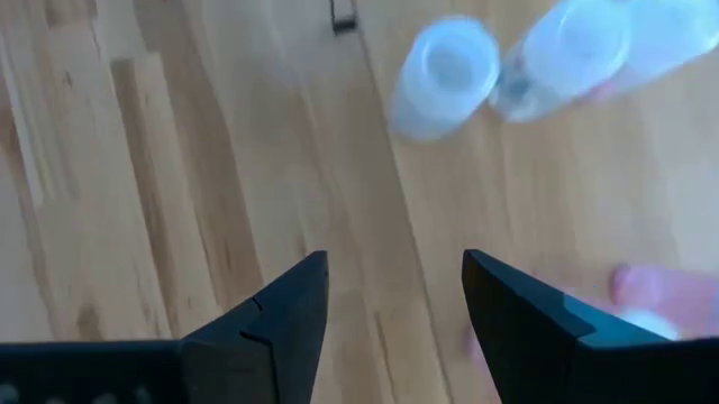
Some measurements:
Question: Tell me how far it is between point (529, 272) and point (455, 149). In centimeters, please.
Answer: Just about 7.4 centimeters.

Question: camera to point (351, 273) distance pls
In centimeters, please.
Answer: The camera is 32.6 centimeters from point (351, 273).

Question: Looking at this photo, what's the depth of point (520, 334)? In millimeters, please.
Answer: 74 millimeters from the camera.

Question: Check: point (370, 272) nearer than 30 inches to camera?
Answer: yes

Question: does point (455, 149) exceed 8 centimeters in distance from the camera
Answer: yes

